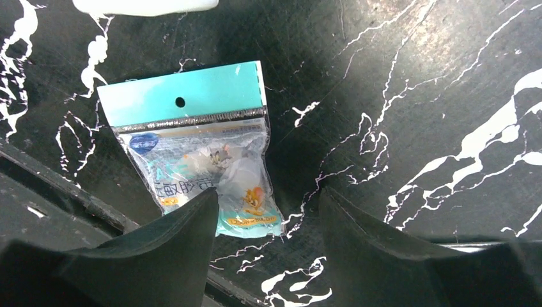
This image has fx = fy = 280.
Which one is farther, camera-wise: the point at (x=298, y=105) or the point at (x=440, y=238)?
point at (x=440, y=238)

Quick one: depth of the point at (x=204, y=219), in cm? Just the number.
11.6

If you measured straight from the point at (x=298, y=105) to the point at (x=356, y=59) with a ruler, what would you get, in cm? Just the number.
3.2

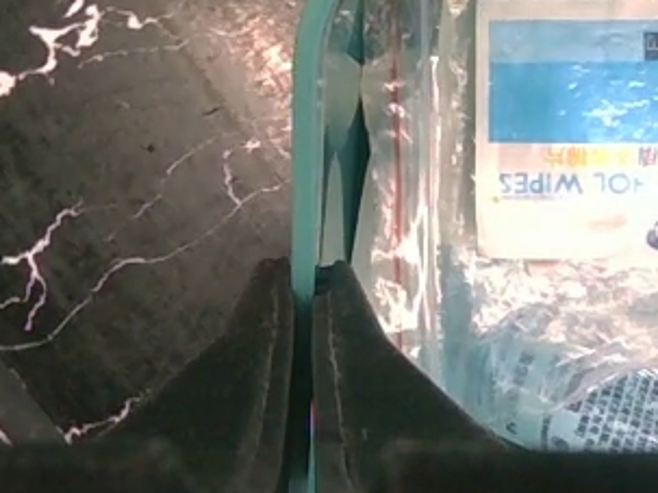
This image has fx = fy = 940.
Which one is farther, camera-wise: the point at (x=226, y=437) or the point at (x=622, y=194)?
point at (x=622, y=194)

Quick one: depth of the point at (x=557, y=246), in cm? Just the number.
16.6

If you measured straight from the point at (x=533, y=213) to the point at (x=244, y=166) with a ruler, what would you get, in cm? Just the number.
10.7

